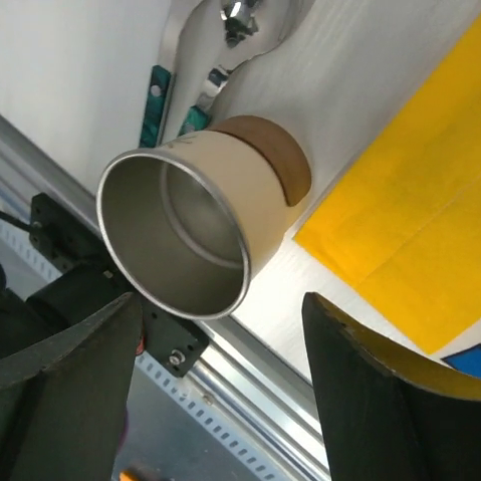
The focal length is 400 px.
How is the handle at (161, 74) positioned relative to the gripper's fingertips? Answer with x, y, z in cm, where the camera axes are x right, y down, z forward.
(-3.4, -11.0, 6.0)
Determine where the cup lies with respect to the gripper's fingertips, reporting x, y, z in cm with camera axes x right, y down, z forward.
(-1.5, -3.8, 6.6)
